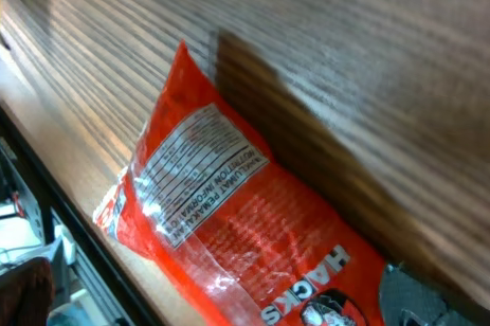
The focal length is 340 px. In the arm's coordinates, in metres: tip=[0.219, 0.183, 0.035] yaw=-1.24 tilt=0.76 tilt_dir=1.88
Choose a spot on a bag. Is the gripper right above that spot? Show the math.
Bag: pixel (230, 224)
Spot straight below the gripper: (254, 246)
Error right in the picture: about -0.009 m
Error up in the picture: about 0.004 m
Picture right, in the arm's axes = (cos(yaw), sin(yaw)) = (cos(-1.24), sin(-1.24)) = (0.325, -0.946)
Picture up, in the arm's axes = (-sin(yaw), cos(yaw)) = (0.946, 0.325)
Move = error right * picture right + error up * picture up = -0.009 * (0.325, -0.946) + 0.004 * (0.946, 0.325) = (0.001, 0.010) m
New position = tip + move = (0.219, 0.183) + (0.001, 0.010) = (0.220, 0.193) m
Length of the move = sqrt(0.001^2 + 0.010^2) = 0.010 m
Lined up (within 0.02 m)? 0.010 < 0.02, so yes
